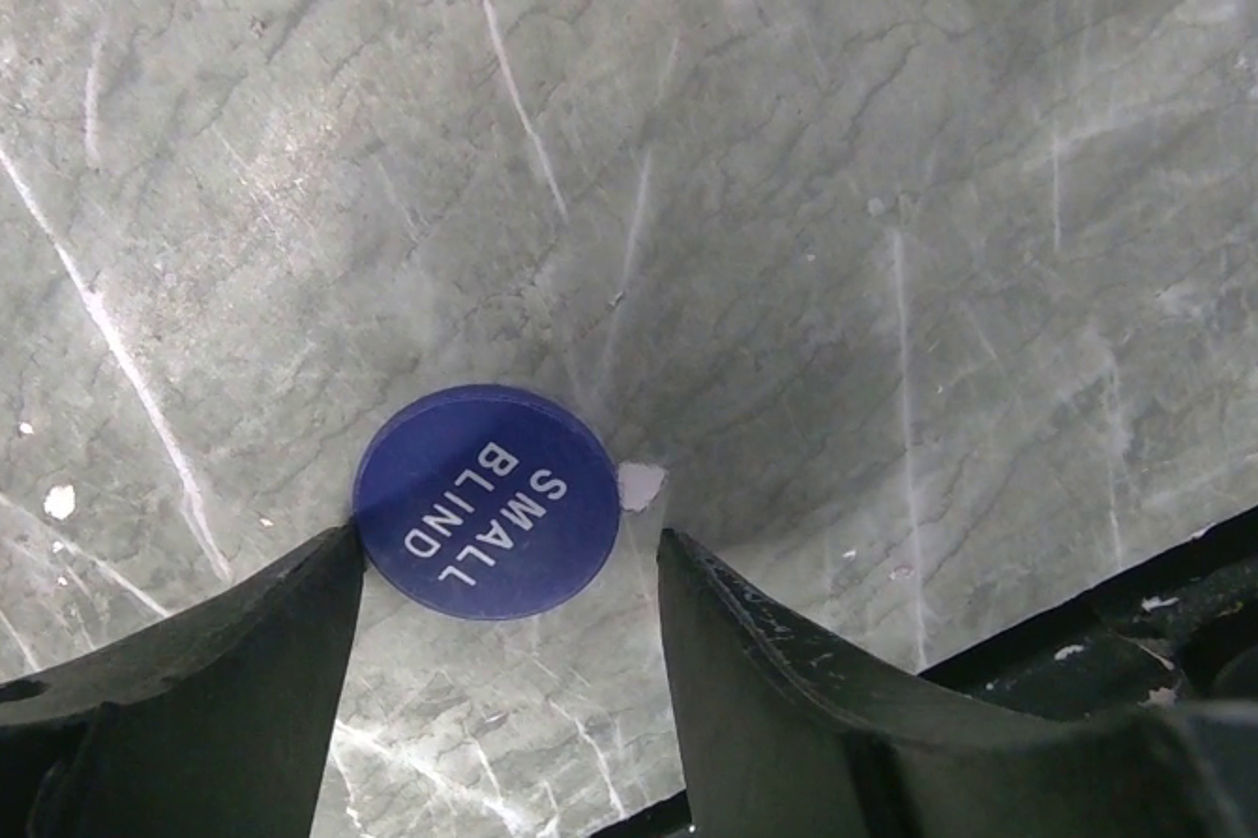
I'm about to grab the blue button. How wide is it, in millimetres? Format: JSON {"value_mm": 47}
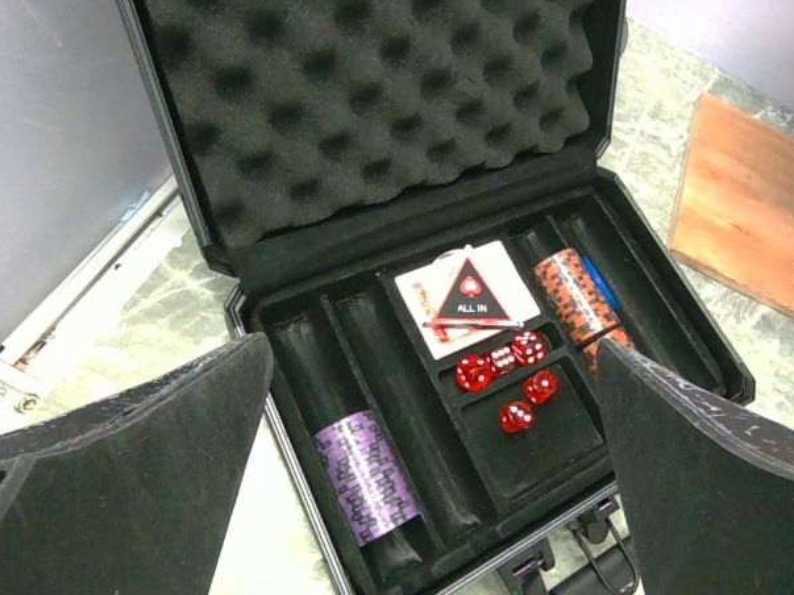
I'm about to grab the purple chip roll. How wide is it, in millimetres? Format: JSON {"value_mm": 37}
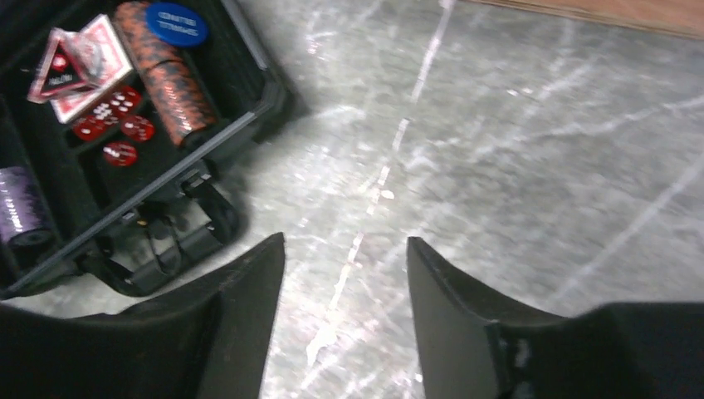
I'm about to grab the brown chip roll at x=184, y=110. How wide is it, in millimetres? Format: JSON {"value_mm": 38}
